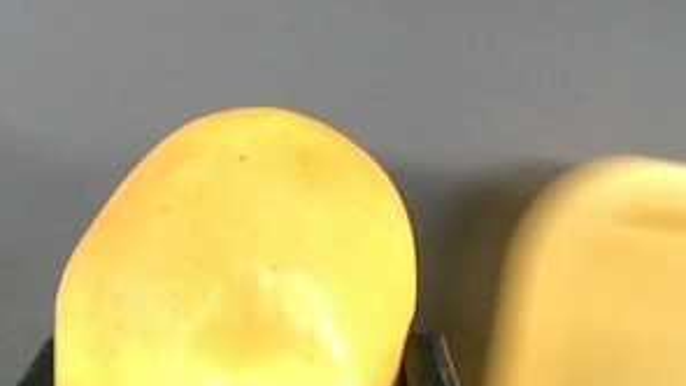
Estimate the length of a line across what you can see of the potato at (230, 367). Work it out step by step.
Real span ≈ 5.3 cm
Opposite edges: (54, 367), (401, 367)
Span in the image = 401 - 54 = 347 px
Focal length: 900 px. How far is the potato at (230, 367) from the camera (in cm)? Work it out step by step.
Depth = focal length * real span / span in the image = 900 * 5.3 / 347 = 13.7 cm
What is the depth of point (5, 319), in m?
0.266
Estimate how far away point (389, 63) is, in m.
0.278
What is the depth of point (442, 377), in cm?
14.2
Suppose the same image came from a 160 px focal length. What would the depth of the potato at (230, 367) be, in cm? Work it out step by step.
Depth = focal length * real span / span in the image = 160 * 5.3 / 347 = 2.4 cm
